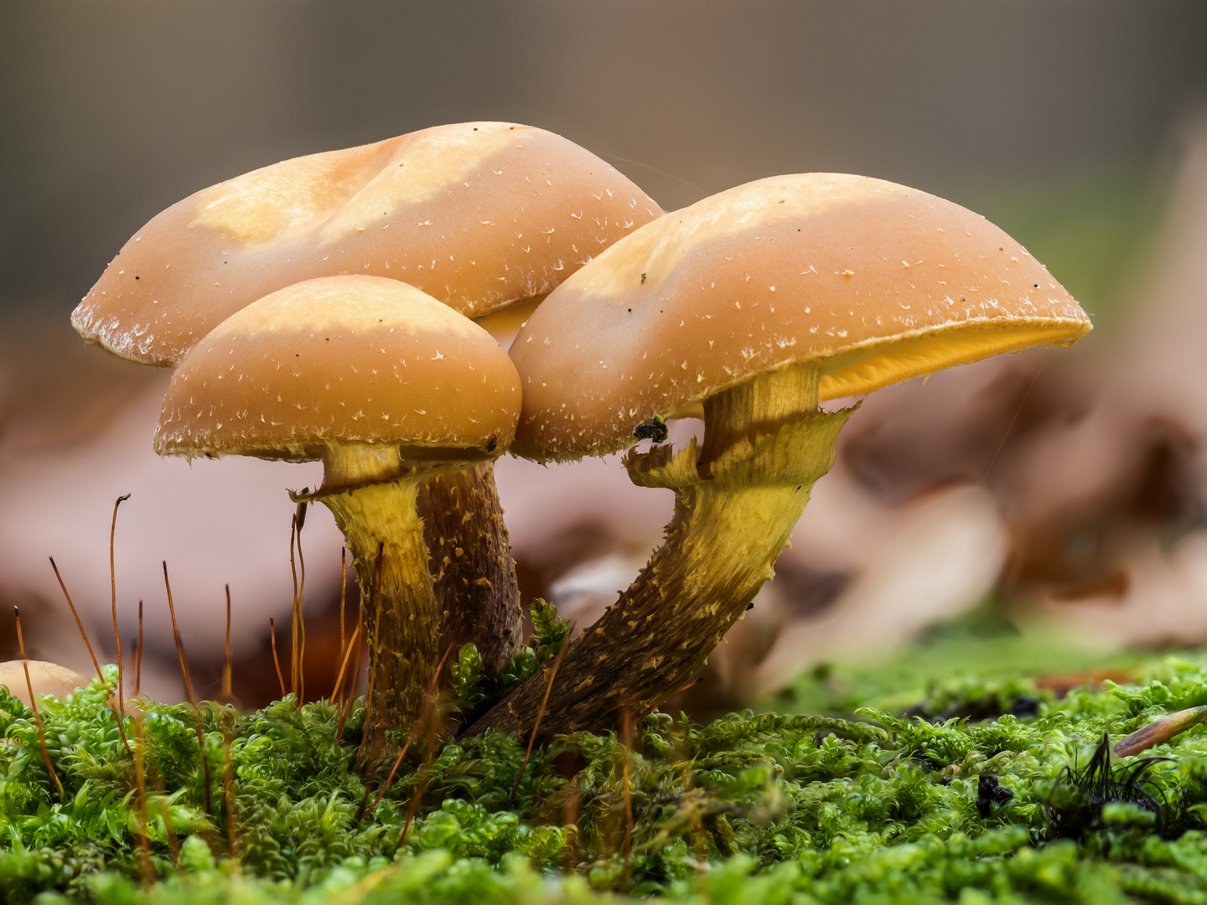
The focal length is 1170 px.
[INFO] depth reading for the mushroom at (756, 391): 9.8 centimetres.
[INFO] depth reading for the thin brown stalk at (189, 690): 9.5 centimetres.
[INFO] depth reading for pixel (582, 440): 9.1 centimetres.
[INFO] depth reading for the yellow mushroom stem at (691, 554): 10.4 centimetres.
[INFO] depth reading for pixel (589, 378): 9.1 centimetres.
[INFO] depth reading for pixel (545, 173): 11.0 centimetres.
